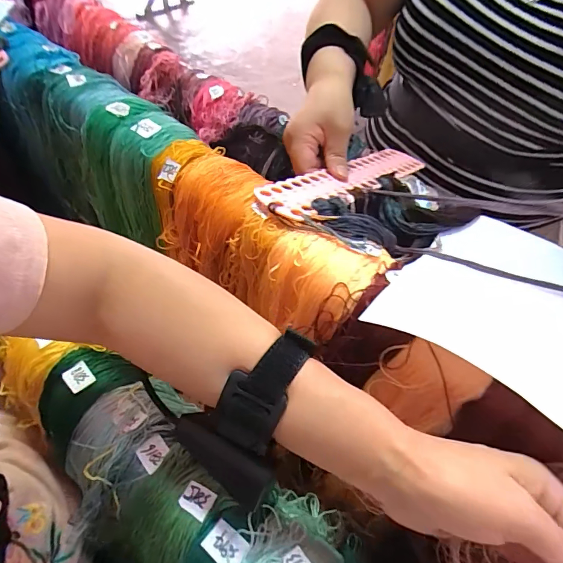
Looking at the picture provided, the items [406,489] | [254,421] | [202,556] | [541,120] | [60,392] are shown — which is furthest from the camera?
[541,120]

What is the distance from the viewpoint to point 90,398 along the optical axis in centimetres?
32.6

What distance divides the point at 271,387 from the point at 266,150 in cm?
41.6

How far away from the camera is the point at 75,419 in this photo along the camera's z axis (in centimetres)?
32.5

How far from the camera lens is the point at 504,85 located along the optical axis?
18.51 inches

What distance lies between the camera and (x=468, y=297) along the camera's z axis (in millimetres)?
351

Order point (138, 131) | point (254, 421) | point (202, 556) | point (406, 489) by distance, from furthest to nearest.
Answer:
1. point (138, 131)
2. point (202, 556)
3. point (254, 421)
4. point (406, 489)

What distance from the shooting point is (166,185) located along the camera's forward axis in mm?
401

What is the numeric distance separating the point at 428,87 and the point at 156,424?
1.741ft

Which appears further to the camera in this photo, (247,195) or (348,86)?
(348,86)

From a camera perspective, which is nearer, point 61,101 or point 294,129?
point 294,129

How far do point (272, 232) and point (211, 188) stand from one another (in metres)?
0.079

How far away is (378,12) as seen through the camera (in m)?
0.578

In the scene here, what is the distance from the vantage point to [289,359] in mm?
229

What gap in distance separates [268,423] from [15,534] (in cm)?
27.8

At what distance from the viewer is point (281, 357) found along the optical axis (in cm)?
22.9

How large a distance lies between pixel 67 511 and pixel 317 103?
47.8cm

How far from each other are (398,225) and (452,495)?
0.304 metres

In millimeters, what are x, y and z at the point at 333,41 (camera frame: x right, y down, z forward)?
(63, -289, 487)

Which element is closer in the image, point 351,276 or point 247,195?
point 351,276

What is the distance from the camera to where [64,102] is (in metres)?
0.476

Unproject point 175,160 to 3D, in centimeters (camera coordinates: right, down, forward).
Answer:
(-10.6, -12.1, 40.3)

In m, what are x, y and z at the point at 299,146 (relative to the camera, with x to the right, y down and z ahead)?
(0.020, -0.144, 0.429)
